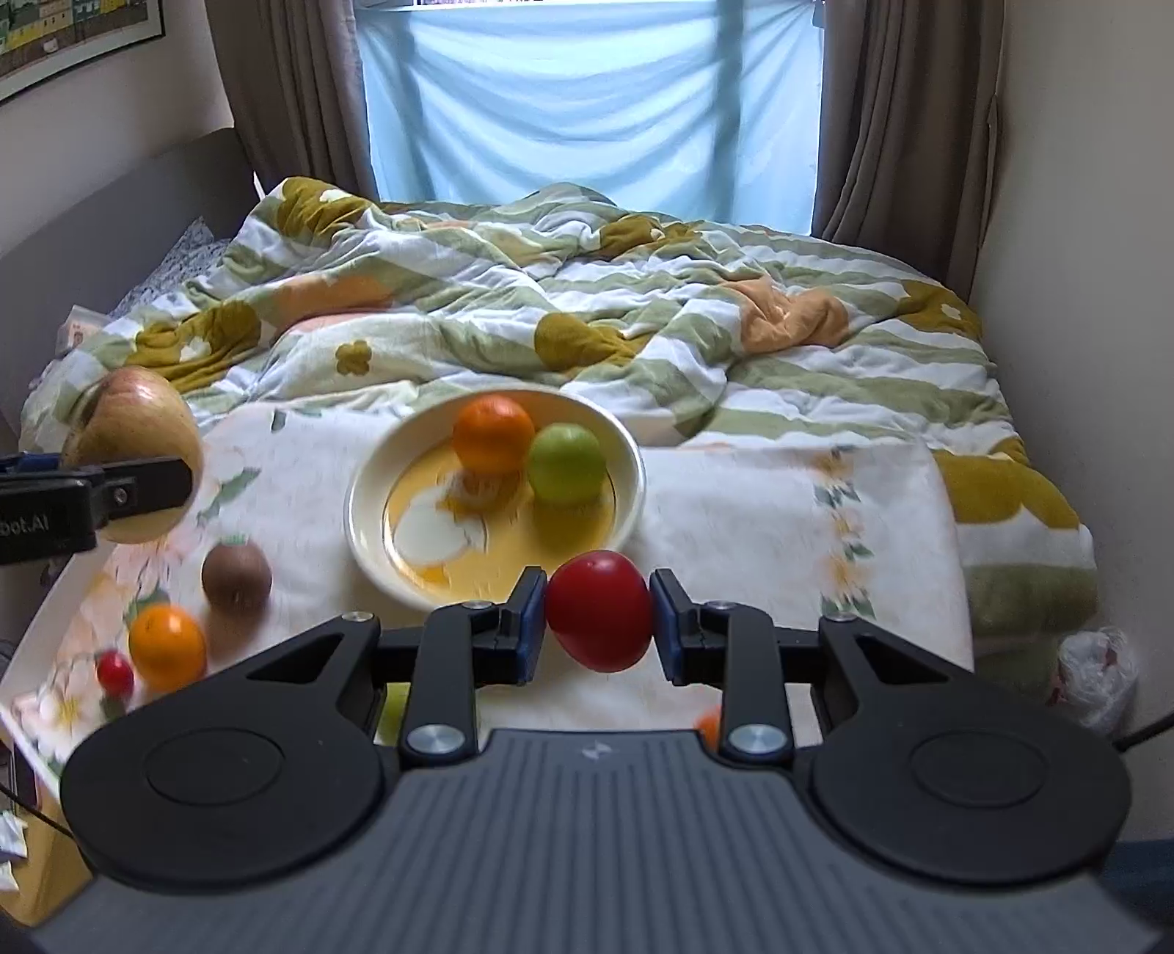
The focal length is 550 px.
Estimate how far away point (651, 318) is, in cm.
86.5
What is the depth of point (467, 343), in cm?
80.5
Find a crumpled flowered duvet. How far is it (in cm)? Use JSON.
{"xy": [587, 292], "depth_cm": 97.5}
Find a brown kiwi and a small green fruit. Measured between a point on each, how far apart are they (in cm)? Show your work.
Brown kiwi: at (237, 577), depth ~ 28.8 cm
Small green fruit: at (565, 463), depth ~ 34.2 cm
Difference in the image plane ~ 22.1 cm
Depth difference = 34.2 - 28.8 = 5.4 cm
Straight-line distance = sqrt(difference in the image plane**2 + depth difference**2) = sqrt(22.1**2 + 5.4**2) = 22.8 cm
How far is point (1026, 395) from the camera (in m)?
0.82
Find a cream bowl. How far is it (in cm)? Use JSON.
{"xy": [365, 506], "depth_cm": 34.4}
